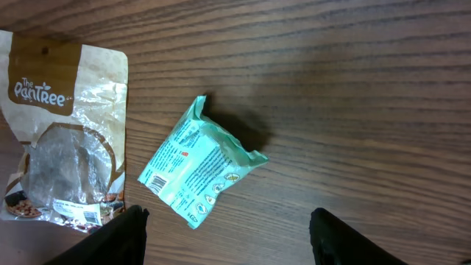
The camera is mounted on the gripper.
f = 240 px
> The gripper won't move. Which way, right or left in this image, does the barcode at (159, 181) have to travel to get in line with it?
right
> Is the packet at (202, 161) located right of the jaws in this frame? (yes/no)
no
> Would the gripper fingertips overshoot the barcode given a forward move of 7cm? (yes/no)
no
